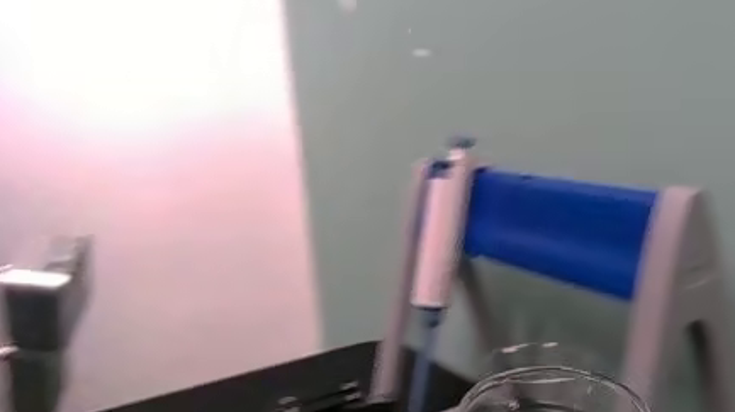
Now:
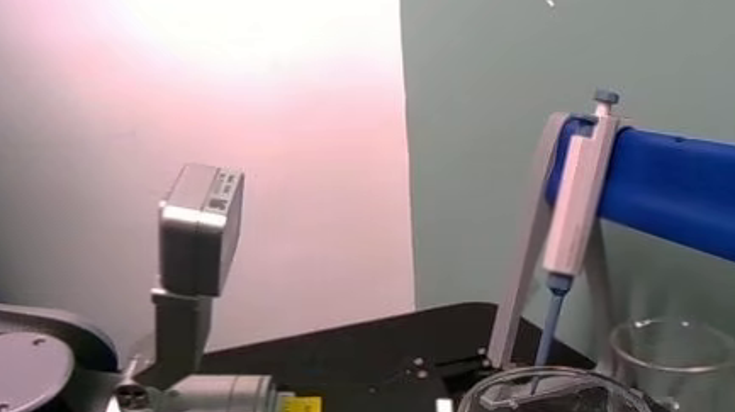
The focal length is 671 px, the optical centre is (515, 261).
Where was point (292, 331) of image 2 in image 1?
[193, 386]
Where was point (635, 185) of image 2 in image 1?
[493, 220]
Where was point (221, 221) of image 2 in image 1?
[60, 280]
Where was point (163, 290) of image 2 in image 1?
[13, 349]
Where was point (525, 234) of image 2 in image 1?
[398, 273]
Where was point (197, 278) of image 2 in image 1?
[43, 336]
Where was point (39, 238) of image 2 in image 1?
out of view
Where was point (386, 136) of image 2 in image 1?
[279, 185]
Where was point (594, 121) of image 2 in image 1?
[452, 163]
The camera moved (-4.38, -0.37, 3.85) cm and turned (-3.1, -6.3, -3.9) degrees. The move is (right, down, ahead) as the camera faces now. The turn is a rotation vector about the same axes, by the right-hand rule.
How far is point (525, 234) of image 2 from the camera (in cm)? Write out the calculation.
Same point in image 1: (398, 273)
Lens distortion: small
Without the rotation = (398, 273) rotated by (3.1, 6.3, 3.9) degrees = (473, 231)
Disparity in x = 473 - 525 = -52 px
Pixels from centre = 473 - 515 = -42 px
Depth = (focal length * move right - pixels from centre * move ahead) / disparity = (671 * (-4.38) - (-42) * 3.85) / (-52) = (-2938.98 - (-161.7)) / (-52) = -2777.28 / (-52) = 53.4 cm
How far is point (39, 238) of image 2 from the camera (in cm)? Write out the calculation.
Same point in image 1: out of view, so can't triangulate
Estimated depth ≈ 87.6 cm
